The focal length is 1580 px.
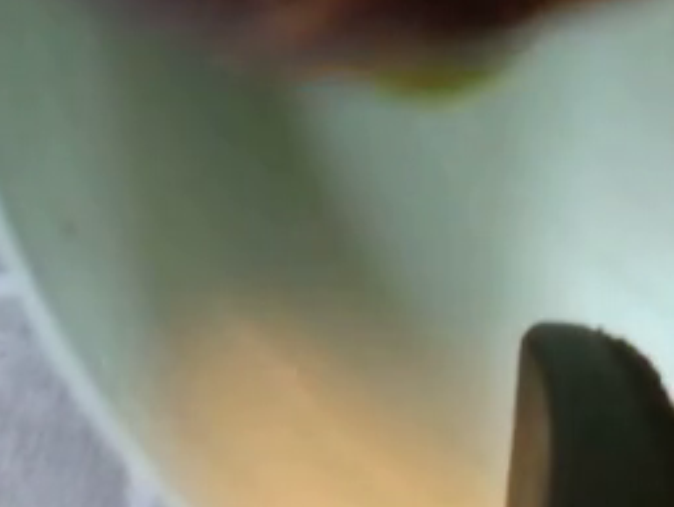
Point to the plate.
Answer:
(43, 248)

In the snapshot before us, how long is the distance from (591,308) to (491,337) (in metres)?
0.01

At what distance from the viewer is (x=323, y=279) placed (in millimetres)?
181

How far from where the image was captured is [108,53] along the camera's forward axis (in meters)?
0.17

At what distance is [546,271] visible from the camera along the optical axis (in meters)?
0.19

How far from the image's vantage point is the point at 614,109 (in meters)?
0.18

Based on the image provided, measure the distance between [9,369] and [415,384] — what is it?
0.05 metres

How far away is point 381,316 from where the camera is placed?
0.605 feet

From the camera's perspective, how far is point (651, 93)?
0.585 feet

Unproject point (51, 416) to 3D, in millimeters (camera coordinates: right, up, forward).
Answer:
(-37, -21, 203)

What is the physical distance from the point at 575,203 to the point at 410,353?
26 mm

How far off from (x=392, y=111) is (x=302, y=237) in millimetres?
17

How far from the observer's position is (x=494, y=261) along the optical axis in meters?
0.18

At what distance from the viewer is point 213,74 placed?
0.557 feet

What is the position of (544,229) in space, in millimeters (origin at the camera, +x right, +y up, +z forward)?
(24, 3, 184)
